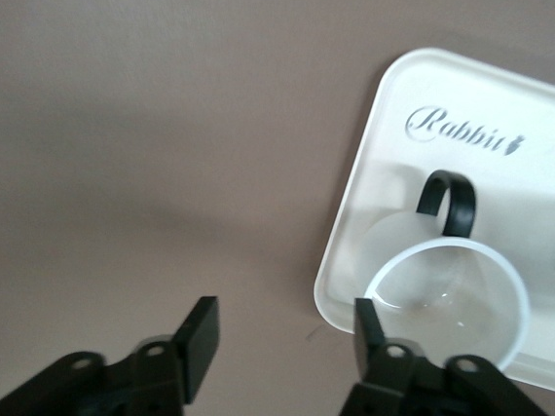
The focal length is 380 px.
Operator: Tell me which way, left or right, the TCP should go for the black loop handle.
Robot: right
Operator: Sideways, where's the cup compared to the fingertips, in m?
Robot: right: 0.118
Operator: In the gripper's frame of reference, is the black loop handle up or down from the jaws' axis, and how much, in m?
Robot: up: 0.039
